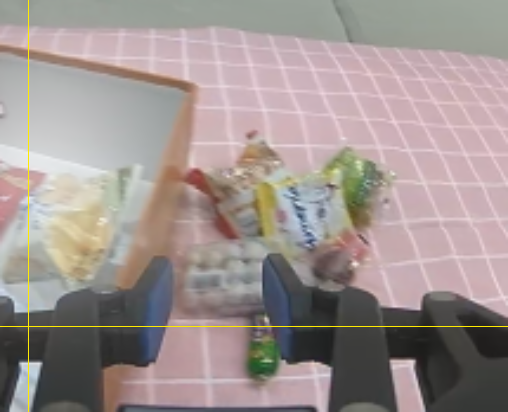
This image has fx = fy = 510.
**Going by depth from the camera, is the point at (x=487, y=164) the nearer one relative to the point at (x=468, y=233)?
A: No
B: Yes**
A: No

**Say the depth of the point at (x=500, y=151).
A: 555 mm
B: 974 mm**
A: 555 mm

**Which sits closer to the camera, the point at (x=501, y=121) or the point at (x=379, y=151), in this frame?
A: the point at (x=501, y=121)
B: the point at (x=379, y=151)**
B: the point at (x=379, y=151)

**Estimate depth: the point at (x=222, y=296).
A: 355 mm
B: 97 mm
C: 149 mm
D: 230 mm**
A: 355 mm

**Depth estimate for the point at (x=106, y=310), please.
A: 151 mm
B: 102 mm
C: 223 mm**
B: 102 mm

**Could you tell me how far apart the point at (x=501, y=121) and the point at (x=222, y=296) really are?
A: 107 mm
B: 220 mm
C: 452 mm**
C: 452 mm

